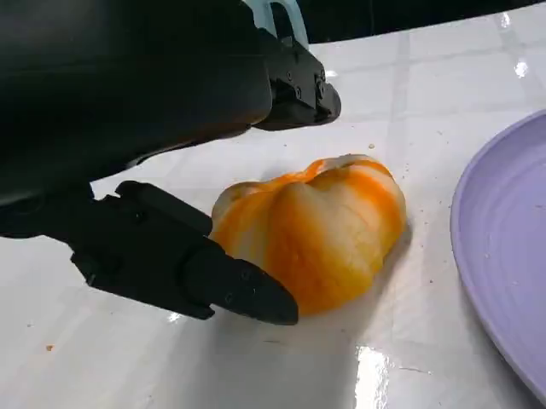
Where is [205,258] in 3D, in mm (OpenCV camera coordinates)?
(-21, 15, 97)

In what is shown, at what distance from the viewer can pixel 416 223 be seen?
182 mm

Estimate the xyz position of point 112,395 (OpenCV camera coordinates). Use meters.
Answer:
(-0.079, 0.091, 0.159)

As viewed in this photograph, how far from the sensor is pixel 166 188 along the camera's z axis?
11.07 inches

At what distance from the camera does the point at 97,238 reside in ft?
0.261

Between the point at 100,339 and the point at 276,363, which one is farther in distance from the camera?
the point at 100,339

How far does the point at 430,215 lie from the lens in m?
0.183

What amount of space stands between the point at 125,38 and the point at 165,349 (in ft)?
0.501

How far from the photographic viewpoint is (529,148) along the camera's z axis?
6.26 inches

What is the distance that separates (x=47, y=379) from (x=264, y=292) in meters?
0.148

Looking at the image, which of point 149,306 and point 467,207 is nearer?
point 467,207

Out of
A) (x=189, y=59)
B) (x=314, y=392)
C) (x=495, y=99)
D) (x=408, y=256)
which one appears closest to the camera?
(x=189, y=59)

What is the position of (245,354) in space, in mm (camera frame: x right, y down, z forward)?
(-15, 69, 156)

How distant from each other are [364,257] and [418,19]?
52.4cm

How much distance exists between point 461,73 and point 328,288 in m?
0.244

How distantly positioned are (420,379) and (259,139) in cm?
22.2

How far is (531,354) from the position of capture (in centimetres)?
11.3

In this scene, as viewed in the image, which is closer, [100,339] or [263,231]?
[263,231]

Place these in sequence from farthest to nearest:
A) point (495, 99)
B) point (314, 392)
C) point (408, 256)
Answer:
point (495, 99) > point (408, 256) > point (314, 392)

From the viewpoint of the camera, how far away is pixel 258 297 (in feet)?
0.364

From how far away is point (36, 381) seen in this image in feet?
0.582

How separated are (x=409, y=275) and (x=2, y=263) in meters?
0.307

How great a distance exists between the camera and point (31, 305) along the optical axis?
0.730 feet
